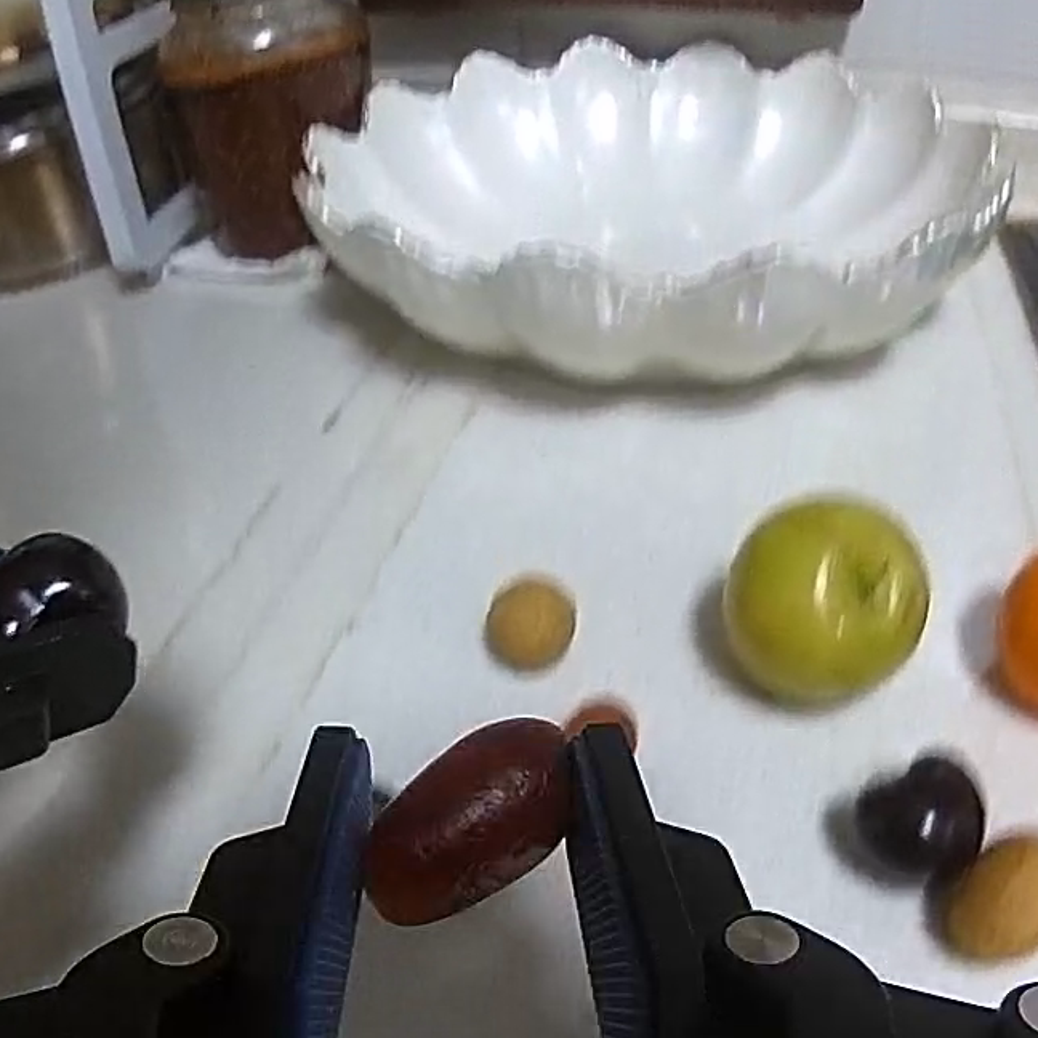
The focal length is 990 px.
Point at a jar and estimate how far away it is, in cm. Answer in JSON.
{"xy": [269, 112], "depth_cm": 41.5}
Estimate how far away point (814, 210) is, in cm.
42.5
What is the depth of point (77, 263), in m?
0.497
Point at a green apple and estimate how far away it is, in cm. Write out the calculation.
Pixel: (827, 595)
Opposite edges: (826, 495), (826, 707)
Size in pixels = 707 - 495 = 212 px
Real size ≈ 4.7 cm
Depth = focal length * real size / size in pixels = 990 * 4.7 / 212 = 21.9 cm
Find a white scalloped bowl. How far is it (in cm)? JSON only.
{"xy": [662, 333], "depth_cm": 28.9}
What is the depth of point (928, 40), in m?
0.438
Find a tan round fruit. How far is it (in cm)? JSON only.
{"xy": [1013, 899], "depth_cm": 15.2}
